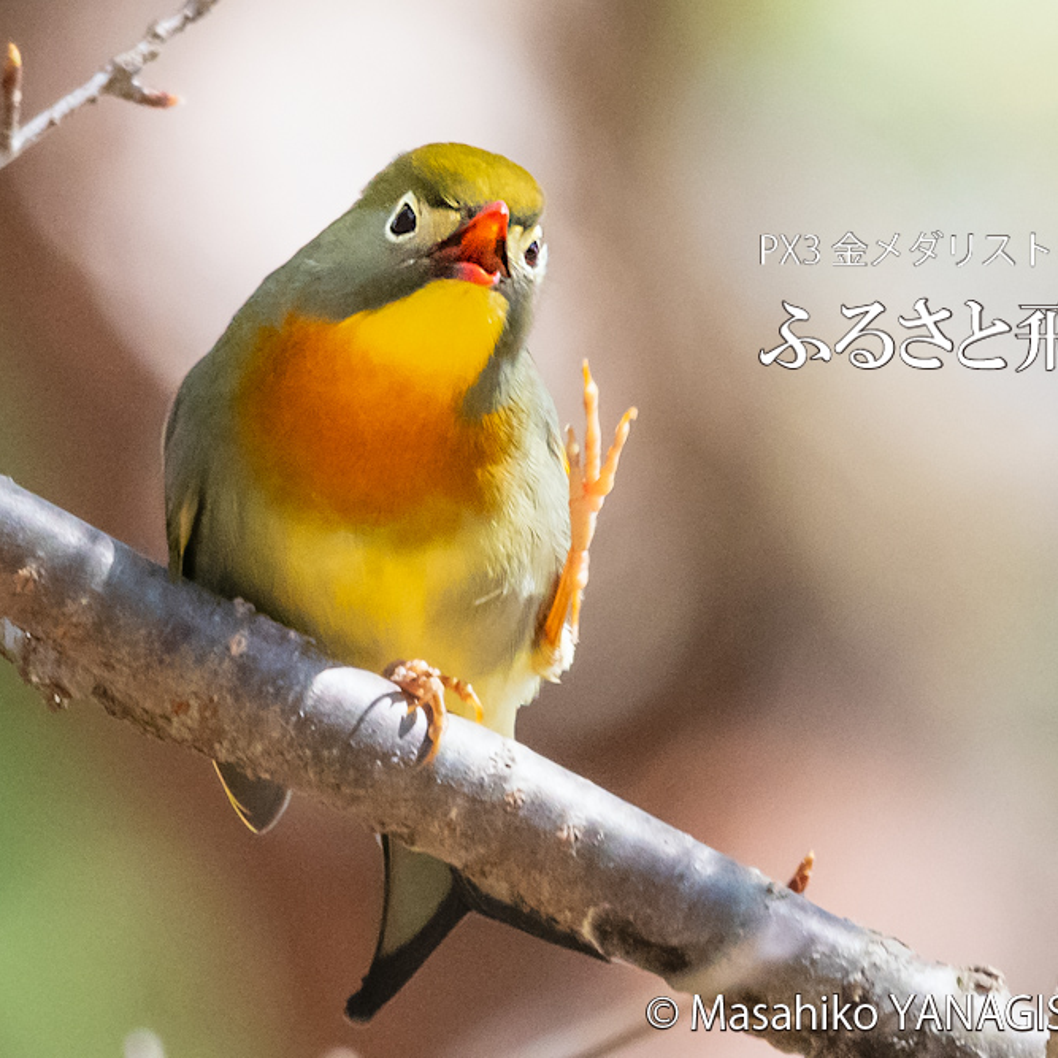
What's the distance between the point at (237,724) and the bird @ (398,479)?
Looks like 4.1 cm.
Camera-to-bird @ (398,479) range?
The depth is 23.9 cm.
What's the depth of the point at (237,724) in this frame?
I'd say 21.5 cm.
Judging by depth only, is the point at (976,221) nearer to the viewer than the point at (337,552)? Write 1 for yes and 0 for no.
0
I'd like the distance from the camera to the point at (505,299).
Maybe 24.3 cm.
